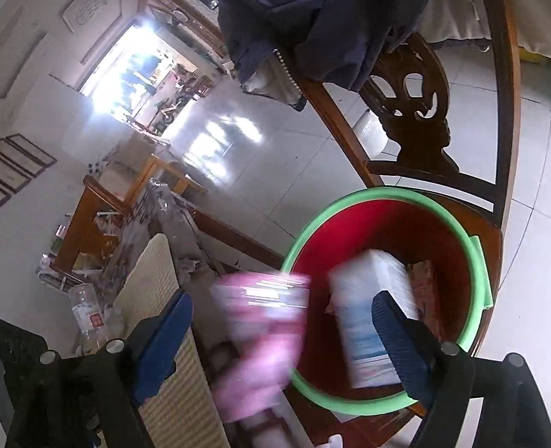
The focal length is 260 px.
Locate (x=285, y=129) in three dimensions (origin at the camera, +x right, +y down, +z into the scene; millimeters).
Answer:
(75, -707, 1892)

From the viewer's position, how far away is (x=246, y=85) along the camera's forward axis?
0.541 m

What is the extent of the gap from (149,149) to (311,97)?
11.194ft

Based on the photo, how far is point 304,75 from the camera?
0.422 meters

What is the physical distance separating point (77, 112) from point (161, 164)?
217.8 cm

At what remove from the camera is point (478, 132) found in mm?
833

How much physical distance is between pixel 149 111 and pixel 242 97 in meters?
2.762

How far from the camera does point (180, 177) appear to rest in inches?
85.57

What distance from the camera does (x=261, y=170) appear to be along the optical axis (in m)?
1.839

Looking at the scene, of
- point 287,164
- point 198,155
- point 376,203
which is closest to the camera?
point 376,203

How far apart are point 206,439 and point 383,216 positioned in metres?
0.334

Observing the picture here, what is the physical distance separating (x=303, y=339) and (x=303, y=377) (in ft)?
0.261

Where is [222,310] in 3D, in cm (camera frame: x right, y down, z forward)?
(-6.4, 10.4, 30.2)

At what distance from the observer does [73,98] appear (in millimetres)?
2533

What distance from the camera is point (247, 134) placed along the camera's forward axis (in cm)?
231.2

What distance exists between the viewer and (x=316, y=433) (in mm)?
205

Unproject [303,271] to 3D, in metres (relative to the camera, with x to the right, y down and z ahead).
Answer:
(0.039, 0.066, 0.356)

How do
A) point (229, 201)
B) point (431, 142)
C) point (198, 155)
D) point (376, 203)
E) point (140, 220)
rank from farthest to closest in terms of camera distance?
point (198, 155), point (229, 201), point (140, 220), point (431, 142), point (376, 203)

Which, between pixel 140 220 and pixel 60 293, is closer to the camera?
pixel 140 220

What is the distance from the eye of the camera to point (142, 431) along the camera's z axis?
4.2cm

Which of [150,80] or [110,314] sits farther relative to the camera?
[150,80]

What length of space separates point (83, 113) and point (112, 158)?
2.753 ft

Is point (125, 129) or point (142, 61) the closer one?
point (125, 129)
